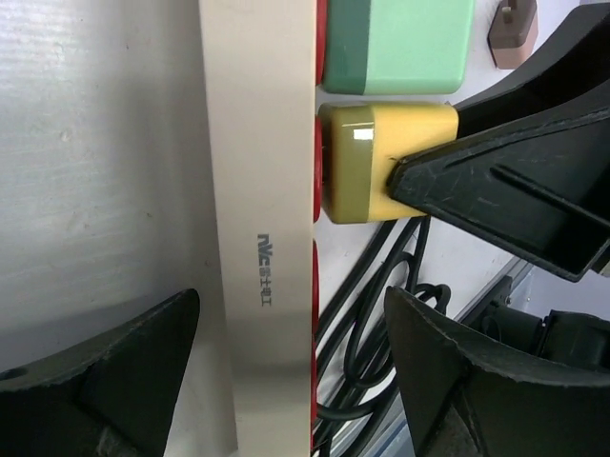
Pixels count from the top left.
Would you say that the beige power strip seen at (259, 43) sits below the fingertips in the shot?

No.

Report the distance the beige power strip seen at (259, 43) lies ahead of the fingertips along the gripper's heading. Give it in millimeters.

~12 millimeters.

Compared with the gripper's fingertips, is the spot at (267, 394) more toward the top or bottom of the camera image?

Bottom.

